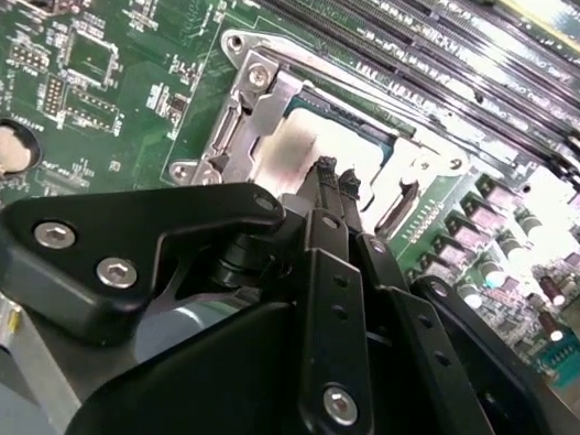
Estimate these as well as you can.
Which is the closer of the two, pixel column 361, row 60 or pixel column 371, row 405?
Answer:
pixel column 371, row 405
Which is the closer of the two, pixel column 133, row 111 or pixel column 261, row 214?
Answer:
pixel column 261, row 214
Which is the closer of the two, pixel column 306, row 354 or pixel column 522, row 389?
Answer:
pixel column 306, row 354
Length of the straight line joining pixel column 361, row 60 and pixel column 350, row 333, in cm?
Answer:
10.5
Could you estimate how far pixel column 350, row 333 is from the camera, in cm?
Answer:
7.8
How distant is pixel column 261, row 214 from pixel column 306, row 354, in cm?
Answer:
4.7
